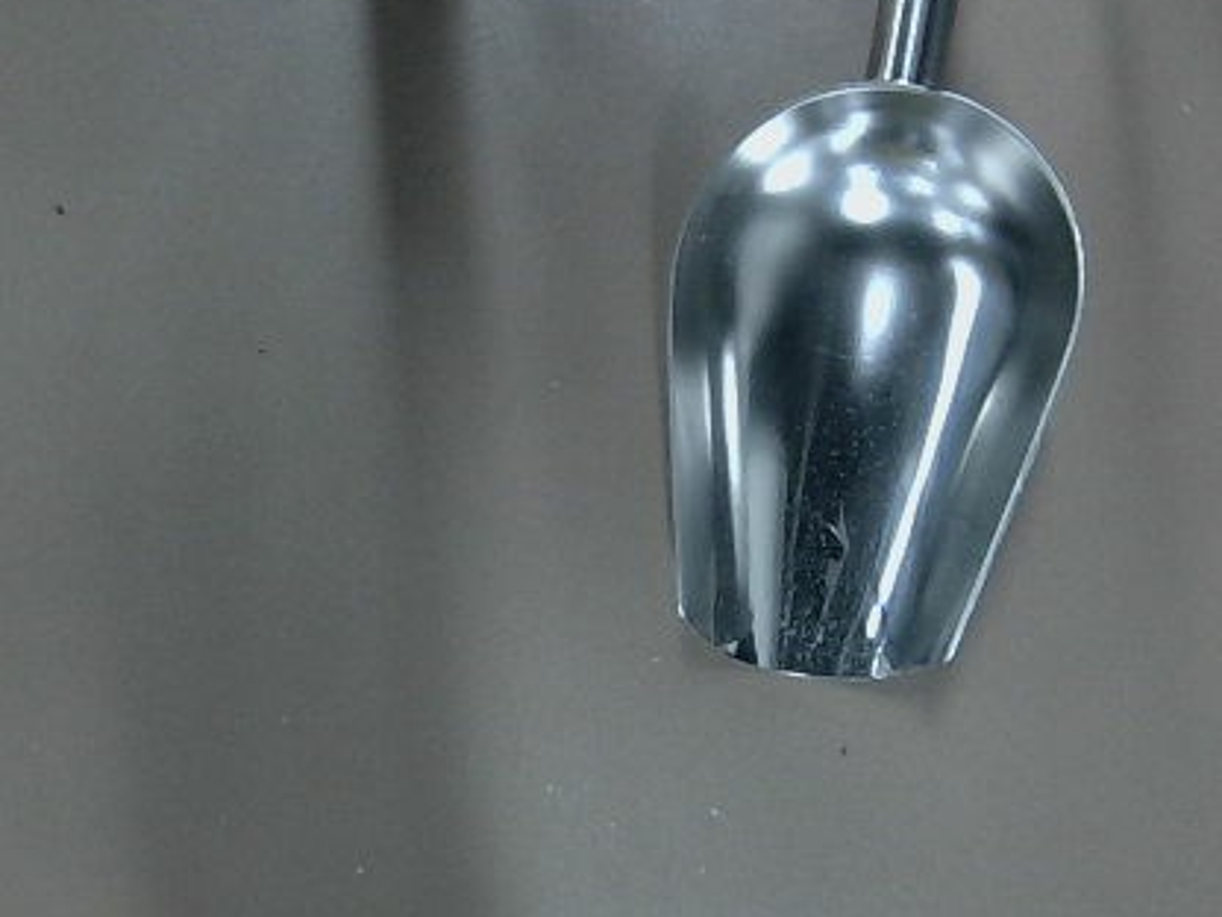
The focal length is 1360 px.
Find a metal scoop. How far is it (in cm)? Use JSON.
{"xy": [879, 268], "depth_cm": 32.8}
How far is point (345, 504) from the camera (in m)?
0.36
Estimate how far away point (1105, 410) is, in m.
0.36
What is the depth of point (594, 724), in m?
0.36
